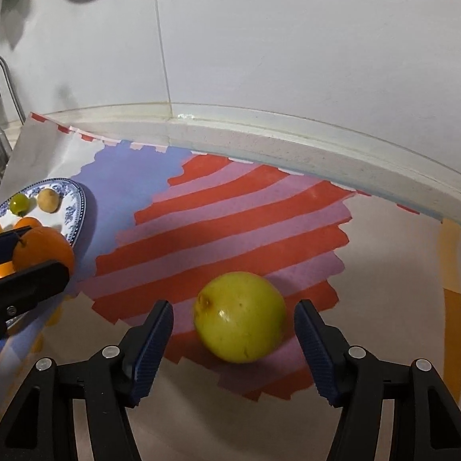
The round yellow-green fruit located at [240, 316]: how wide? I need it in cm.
4.5 centimetres
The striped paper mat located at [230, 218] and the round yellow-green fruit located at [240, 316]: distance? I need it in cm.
11.3 centimetres
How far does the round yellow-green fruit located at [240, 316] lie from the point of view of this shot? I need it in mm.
104 millimetres
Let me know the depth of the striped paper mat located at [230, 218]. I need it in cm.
20.5 centimetres
